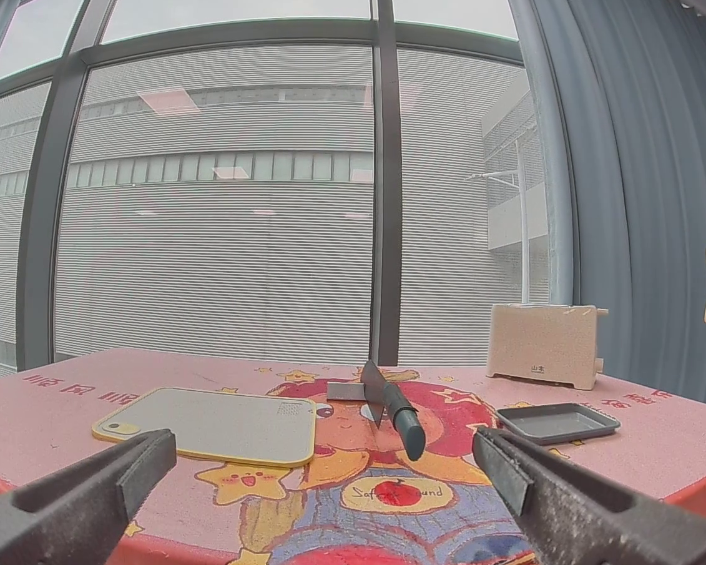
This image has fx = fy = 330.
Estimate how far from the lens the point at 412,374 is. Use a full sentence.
In this image, the depth of the point at 412,374 is roughly 69.5cm.
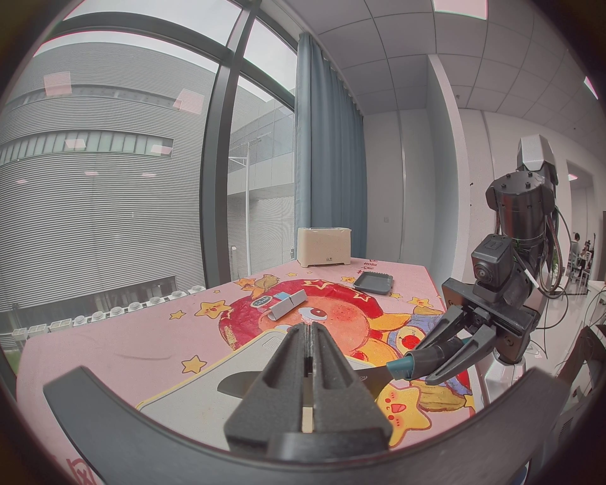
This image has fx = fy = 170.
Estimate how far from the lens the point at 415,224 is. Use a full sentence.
In this image, the depth of the point at 415,224 is roughly 219.3cm.
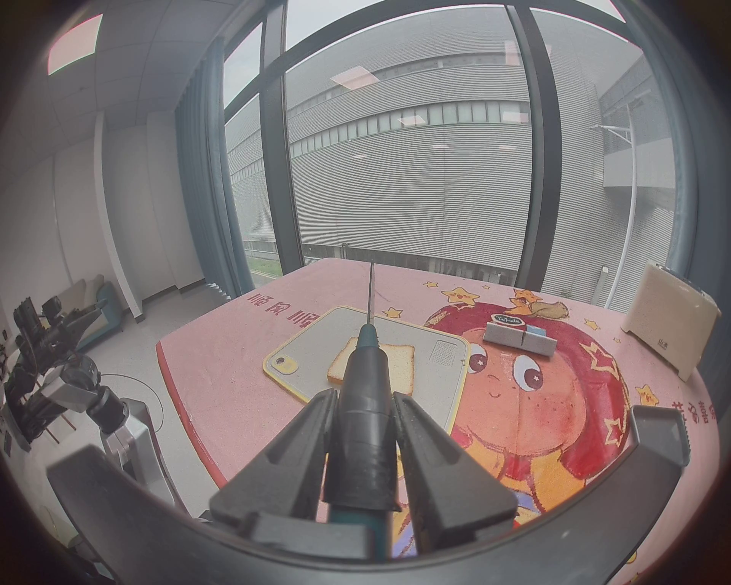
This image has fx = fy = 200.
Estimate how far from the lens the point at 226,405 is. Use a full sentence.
In this image, the depth of the point at 226,405 is roughly 19.8cm.
